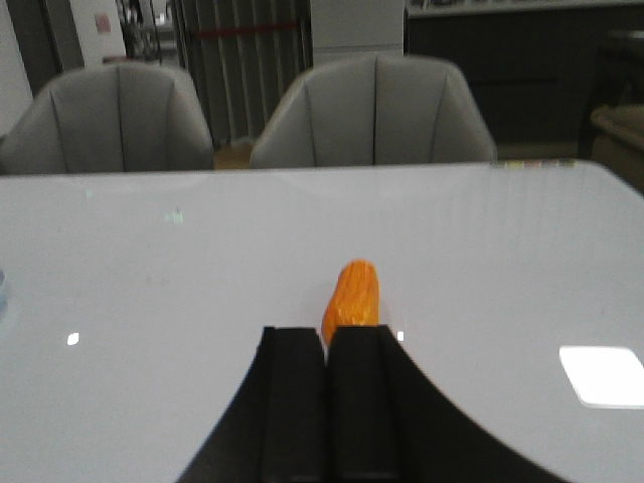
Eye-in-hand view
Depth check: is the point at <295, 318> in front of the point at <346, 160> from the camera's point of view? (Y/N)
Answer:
Y
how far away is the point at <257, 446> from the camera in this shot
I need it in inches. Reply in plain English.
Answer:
Somewhere near 3.2 inches.
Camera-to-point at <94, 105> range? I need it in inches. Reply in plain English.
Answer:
Maybe 47.5 inches.
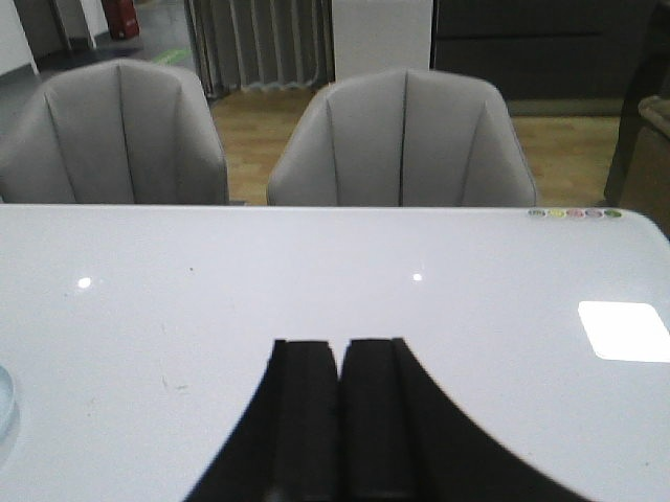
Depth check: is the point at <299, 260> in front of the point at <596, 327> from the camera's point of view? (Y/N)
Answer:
N
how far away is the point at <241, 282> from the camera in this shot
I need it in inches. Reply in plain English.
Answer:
Somewhere near 27.7 inches.
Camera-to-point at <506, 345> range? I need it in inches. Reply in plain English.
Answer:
Maybe 23.1 inches.
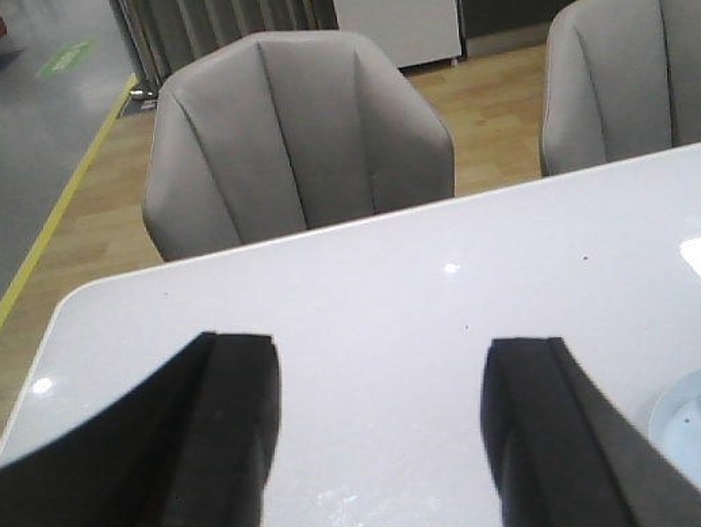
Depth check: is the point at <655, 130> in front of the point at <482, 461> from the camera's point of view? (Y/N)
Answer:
N
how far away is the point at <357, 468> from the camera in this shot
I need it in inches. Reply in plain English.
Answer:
Somewhere near 22.5 inches.
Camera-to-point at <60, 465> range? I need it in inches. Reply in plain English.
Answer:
Maybe 3.0 inches.
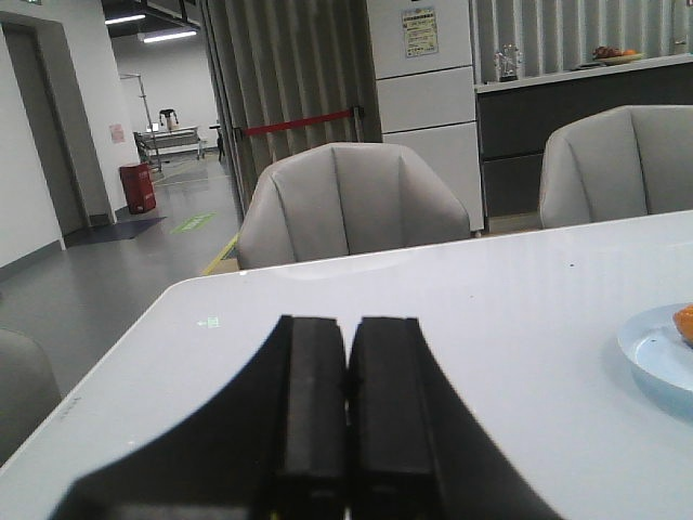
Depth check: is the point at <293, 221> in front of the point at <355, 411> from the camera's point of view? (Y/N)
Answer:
N
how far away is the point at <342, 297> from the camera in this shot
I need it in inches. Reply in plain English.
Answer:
Somewhere near 29.8 inches.
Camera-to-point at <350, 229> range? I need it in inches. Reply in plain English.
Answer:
Maybe 48.5 inches.
